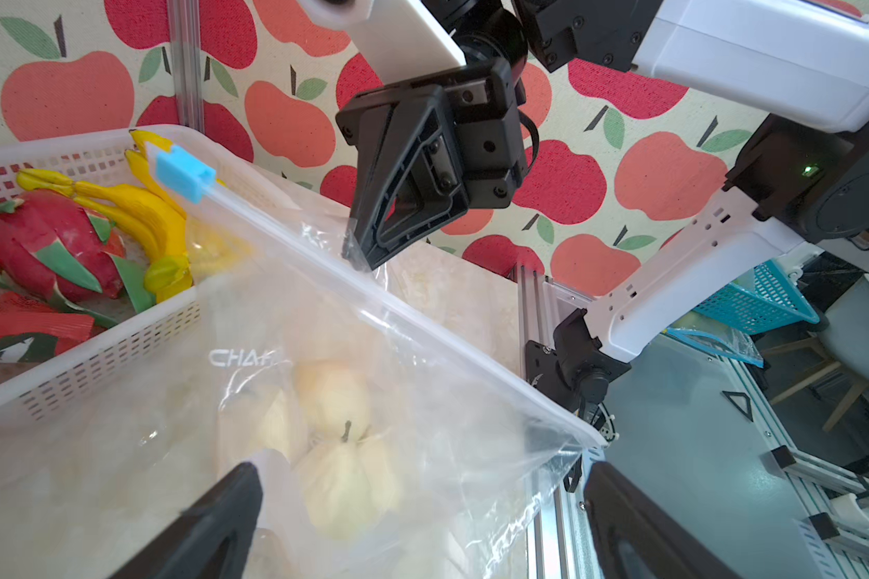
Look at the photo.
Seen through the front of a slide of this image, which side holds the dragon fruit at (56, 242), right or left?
left
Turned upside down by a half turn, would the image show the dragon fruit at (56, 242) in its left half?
no
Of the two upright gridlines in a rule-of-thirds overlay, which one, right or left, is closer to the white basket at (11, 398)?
left
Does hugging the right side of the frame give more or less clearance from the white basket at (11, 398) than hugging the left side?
more
